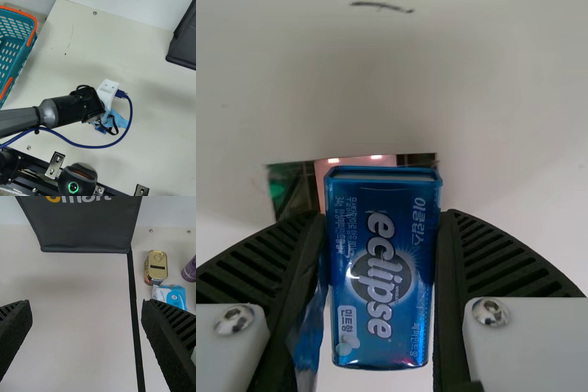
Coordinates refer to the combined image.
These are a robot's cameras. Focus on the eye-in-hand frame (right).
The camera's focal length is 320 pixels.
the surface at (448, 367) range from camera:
0.062m
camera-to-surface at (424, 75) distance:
0.121m
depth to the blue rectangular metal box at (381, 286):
0.114m
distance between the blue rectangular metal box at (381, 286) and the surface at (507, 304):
0.055m
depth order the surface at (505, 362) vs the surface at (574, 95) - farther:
the surface at (574, 95)
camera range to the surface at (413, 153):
0.130m
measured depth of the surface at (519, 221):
0.145m
